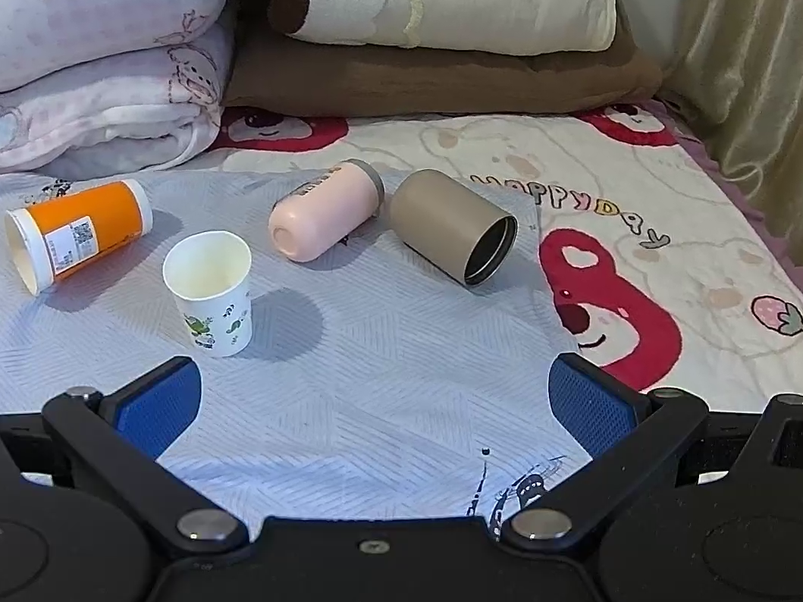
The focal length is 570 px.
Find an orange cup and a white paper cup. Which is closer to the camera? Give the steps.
Orange cup: pixel (79, 232), depth ~ 45.2 cm
White paper cup: pixel (211, 282), depth ~ 40.0 cm
Depths: 40.0 < 45.2
Closer: white paper cup
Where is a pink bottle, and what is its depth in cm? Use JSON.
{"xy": [325, 209], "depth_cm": 50.7}
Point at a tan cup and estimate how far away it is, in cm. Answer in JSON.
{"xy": [453, 225], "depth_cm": 48.8}
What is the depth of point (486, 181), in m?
0.685
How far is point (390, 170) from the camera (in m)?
0.692
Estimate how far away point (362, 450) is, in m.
0.371
